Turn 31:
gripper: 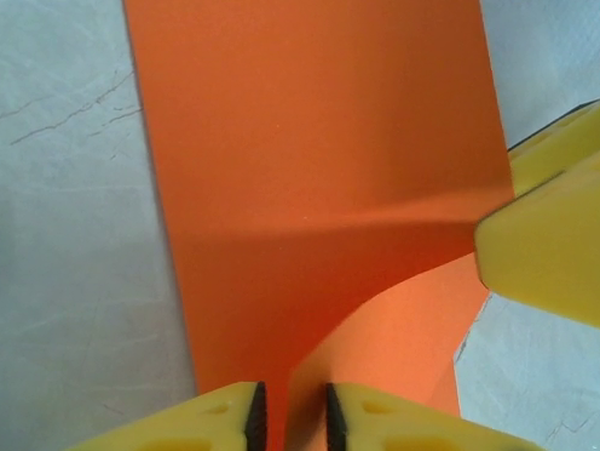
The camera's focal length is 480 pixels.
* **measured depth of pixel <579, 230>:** 84 mm.
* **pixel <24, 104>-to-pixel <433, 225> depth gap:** 42 mm.
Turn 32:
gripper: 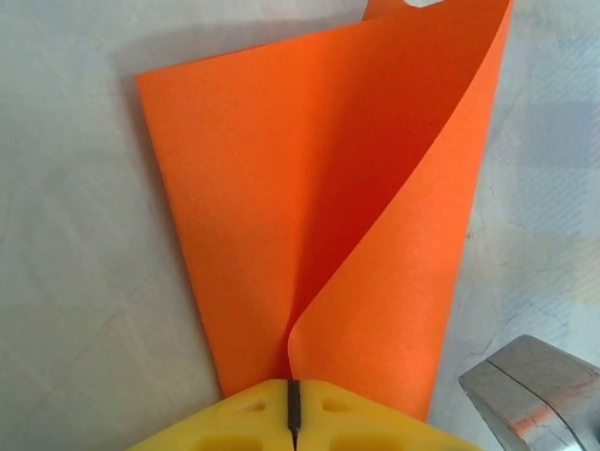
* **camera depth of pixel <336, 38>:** 86 mm.
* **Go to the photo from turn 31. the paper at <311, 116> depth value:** 122 mm.
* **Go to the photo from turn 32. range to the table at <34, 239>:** 58 mm.
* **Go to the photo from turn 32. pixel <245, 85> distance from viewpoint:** 75 mm.
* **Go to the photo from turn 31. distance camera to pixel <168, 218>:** 104 mm.
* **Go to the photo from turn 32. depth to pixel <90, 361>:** 65 mm.
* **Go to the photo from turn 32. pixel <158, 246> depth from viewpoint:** 71 mm.
